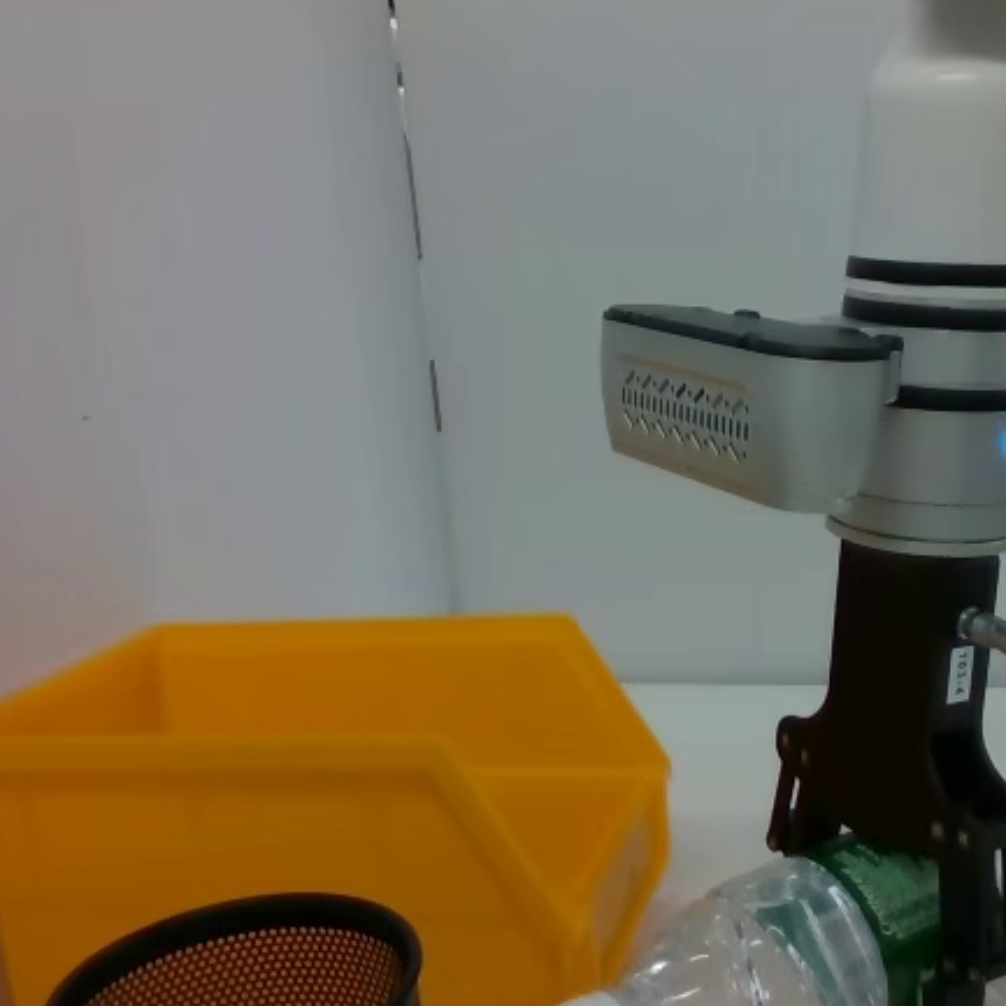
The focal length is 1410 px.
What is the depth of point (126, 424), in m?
0.57
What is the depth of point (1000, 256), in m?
0.40
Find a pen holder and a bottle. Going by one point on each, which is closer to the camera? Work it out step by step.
Pen holder: at (231, 990), depth ≈ 35.6 cm
Bottle: at (765, 981), depth ≈ 41.4 cm
Comparison: 35.6 < 41.4
Closer to the camera: pen holder
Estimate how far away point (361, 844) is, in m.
0.43
